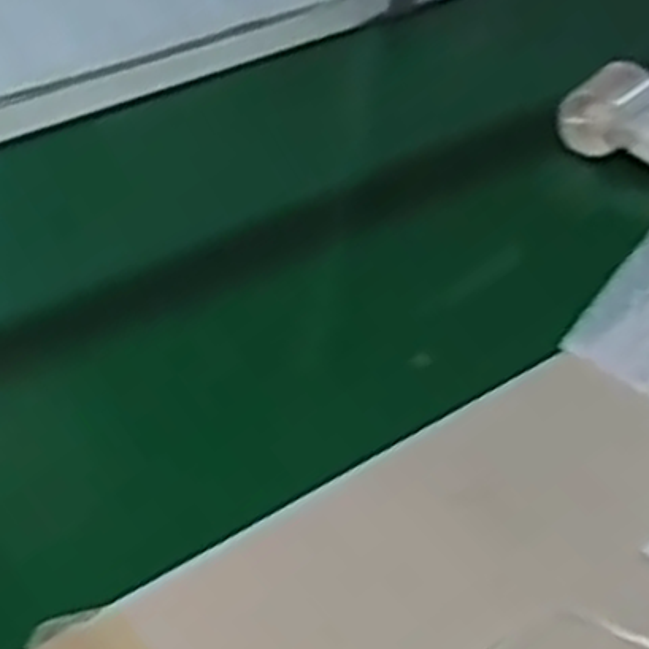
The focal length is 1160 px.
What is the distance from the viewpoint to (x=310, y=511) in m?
0.614

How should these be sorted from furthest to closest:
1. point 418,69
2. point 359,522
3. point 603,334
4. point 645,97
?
point 418,69 > point 645,97 > point 603,334 > point 359,522

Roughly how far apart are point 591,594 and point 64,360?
509mm

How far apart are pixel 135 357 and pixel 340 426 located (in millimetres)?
191

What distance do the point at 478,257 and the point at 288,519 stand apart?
0.423m

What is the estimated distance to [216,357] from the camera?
100.4 cm

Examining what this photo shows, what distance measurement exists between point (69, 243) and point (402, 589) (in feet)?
1.554

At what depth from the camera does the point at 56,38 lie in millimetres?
1017

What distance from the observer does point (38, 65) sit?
3.238 feet

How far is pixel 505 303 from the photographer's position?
0.971 m

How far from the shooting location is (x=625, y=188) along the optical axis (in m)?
0.911

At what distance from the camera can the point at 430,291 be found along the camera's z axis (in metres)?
1.005

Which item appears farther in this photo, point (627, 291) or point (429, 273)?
point (429, 273)

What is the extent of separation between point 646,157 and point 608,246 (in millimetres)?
72

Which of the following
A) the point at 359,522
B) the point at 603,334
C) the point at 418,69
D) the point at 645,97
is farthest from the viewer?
the point at 418,69

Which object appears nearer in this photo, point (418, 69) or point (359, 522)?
point (359, 522)

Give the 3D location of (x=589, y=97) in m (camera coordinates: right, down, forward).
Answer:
(0.195, -0.167, 0.932)

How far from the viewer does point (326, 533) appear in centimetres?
61.1

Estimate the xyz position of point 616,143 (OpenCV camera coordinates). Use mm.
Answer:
(215, -132, 927)

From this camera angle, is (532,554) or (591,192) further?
(591,192)

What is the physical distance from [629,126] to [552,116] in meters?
0.070

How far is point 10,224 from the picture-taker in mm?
926

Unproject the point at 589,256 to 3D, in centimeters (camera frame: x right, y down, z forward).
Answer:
(19.6, -4.8, 91.6)
